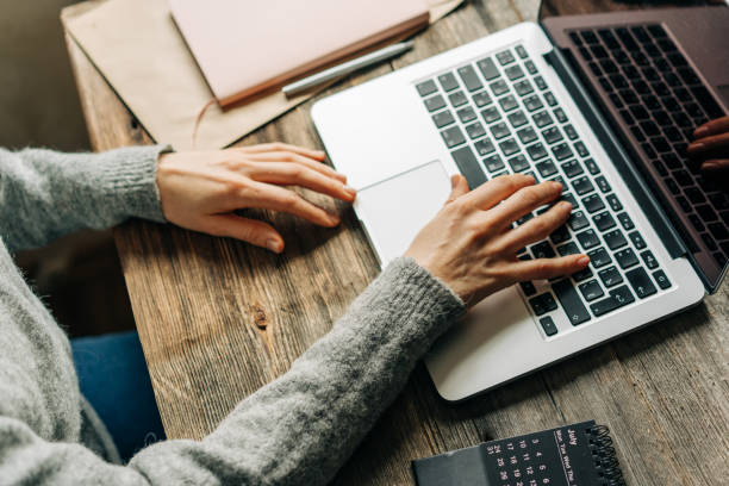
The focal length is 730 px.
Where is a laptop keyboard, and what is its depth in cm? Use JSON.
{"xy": [544, 148], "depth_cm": 64.4}
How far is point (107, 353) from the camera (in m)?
0.731
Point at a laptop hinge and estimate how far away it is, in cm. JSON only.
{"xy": [618, 155], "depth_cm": 63.1}
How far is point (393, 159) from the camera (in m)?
0.648
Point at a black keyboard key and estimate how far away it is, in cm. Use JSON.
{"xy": [571, 301], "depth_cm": 59.4}
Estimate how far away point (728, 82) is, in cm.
58.1
